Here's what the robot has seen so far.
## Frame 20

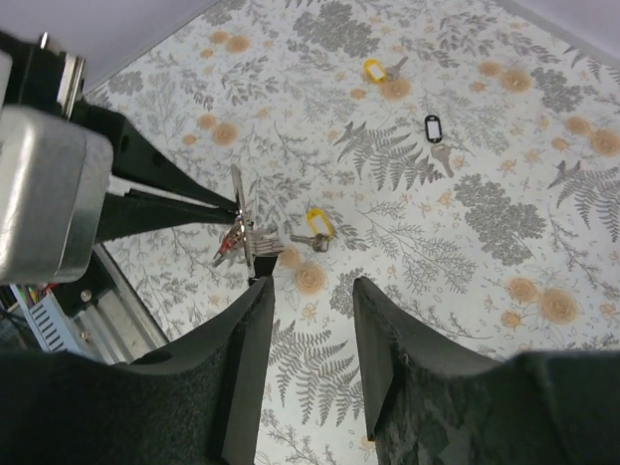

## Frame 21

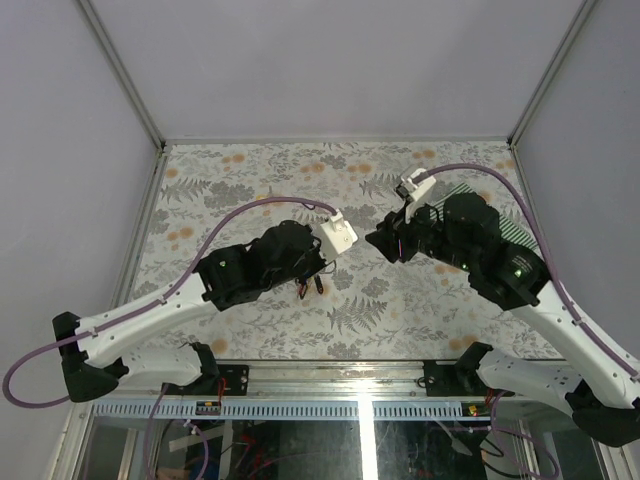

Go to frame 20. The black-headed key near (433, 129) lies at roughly 54.1 centimeters from the camera.
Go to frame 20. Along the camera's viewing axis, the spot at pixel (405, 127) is 55.1 centimeters out.
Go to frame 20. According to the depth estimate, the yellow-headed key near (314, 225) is 51.2 centimeters from the camera.
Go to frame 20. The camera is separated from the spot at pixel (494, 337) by 43.3 centimeters.
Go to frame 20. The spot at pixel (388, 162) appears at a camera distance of 53.4 centimeters.
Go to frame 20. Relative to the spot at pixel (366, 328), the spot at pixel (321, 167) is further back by 43.4 centimeters.
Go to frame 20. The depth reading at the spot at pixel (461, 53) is 58.8 centimeters.
